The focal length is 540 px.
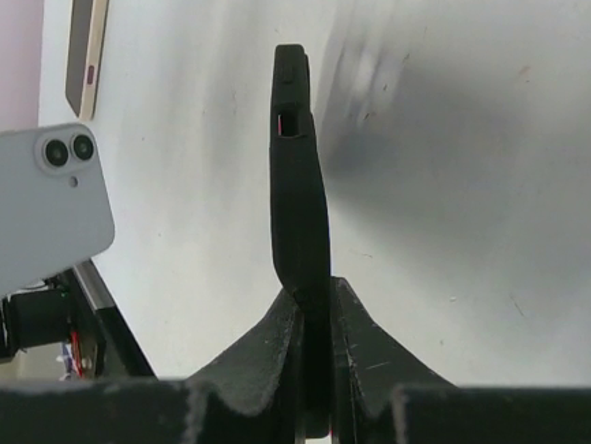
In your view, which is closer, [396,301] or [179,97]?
[396,301]

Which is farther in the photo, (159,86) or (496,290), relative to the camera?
(159,86)

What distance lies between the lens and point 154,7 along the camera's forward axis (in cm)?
41.7

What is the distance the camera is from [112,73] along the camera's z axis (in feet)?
1.65

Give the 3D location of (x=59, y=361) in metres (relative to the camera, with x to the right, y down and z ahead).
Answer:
(-0.313, 0.185, 0.720)

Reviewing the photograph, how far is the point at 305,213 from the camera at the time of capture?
0.13m

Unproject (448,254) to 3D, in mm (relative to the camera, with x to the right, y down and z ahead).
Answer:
(59, 13, 204)

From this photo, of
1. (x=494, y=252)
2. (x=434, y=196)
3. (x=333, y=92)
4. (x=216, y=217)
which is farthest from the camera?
(x=216, y=217)

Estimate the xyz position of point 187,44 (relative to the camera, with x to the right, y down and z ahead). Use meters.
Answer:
(-0.075, -0.123, 0.375)

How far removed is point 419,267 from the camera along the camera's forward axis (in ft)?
0.71

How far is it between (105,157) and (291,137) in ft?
1.44

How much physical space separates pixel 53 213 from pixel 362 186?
15.2 cm

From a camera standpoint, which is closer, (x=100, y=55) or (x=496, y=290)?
(x=496, y=290)

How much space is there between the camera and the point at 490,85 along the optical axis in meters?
0.18

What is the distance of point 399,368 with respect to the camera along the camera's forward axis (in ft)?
0.27

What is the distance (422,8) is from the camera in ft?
0.68

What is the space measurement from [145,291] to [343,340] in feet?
1.31

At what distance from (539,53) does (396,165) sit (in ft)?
0.24

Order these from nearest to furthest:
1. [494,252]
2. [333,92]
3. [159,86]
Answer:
[494,252] < [333,92] < [159,86]

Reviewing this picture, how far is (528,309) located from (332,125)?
126 mm

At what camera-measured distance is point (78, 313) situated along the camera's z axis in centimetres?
60.9

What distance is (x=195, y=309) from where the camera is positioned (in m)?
0.39

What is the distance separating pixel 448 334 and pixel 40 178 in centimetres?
20.2
